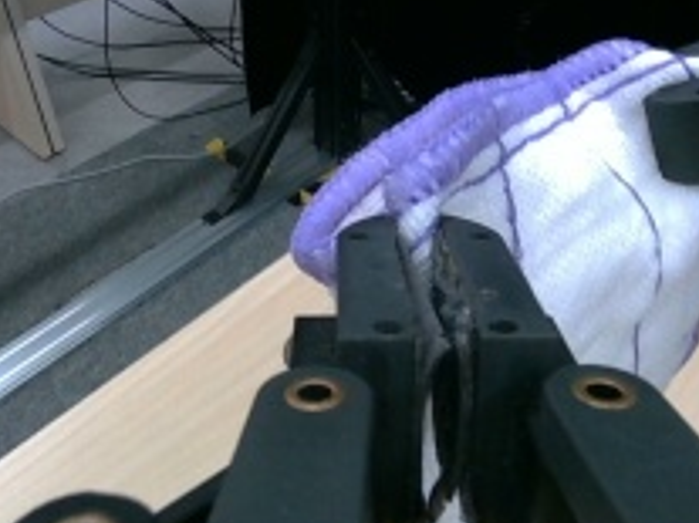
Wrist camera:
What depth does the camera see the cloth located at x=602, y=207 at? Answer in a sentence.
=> The camera is 14.8 cm from the cloth located at x=602, y=207.
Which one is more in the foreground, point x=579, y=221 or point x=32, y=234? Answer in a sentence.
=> Point x=579, y=221 is closer to the camera.
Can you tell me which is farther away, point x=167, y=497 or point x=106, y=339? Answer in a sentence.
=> Point x=106, y=339 is more distant.
